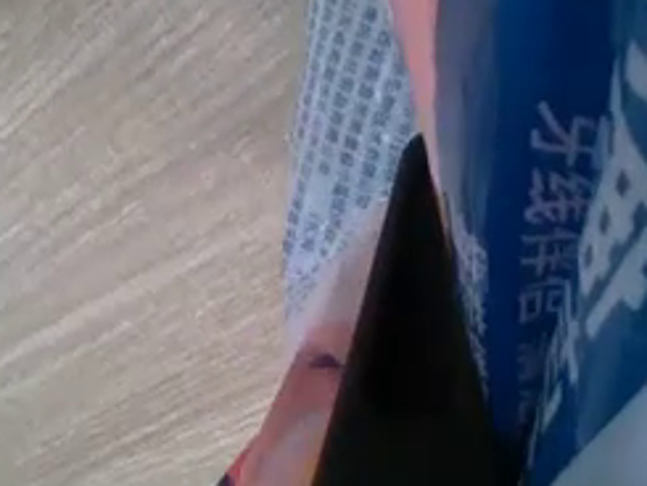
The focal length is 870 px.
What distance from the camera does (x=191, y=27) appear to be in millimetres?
210

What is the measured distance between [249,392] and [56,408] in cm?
7.1

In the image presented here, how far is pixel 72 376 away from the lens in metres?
0.271

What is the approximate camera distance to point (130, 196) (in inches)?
9.32

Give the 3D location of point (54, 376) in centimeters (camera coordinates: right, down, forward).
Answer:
(-8.1, 4.0, 27.4)

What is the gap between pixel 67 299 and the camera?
26.1 cm

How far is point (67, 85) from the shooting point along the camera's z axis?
0.232 metres

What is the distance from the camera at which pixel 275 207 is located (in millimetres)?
219

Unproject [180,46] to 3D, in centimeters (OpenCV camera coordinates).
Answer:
(-3.4, -4.8, 21.3)

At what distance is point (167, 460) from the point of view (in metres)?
0.268

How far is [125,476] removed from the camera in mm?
278

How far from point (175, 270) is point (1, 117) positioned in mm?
64

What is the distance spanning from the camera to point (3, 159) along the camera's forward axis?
9.87 inches

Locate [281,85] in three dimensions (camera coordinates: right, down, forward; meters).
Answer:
(-0.010, -0.038, 0.205)
